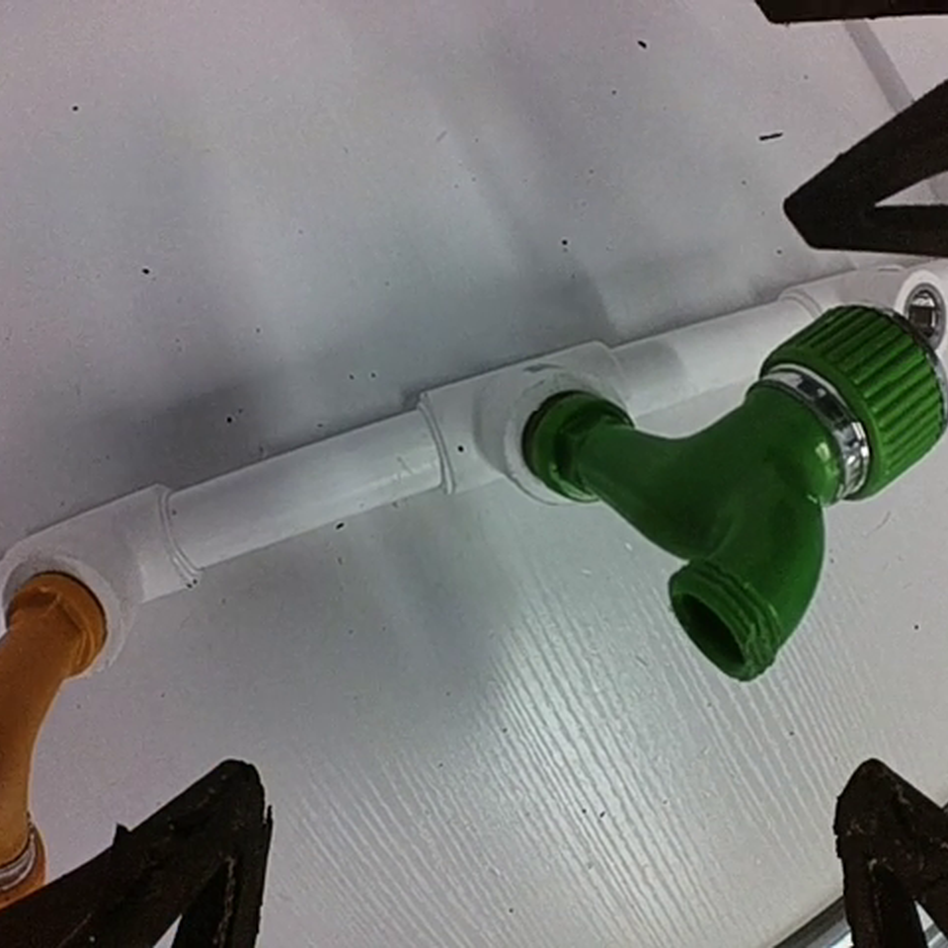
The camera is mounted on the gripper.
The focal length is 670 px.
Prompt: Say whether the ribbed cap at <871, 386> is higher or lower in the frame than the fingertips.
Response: higher

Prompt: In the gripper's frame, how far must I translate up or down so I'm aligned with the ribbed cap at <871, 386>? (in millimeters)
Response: 49 mm up

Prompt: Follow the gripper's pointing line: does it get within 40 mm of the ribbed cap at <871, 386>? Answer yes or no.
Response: no

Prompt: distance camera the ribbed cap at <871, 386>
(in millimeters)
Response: 119 mm

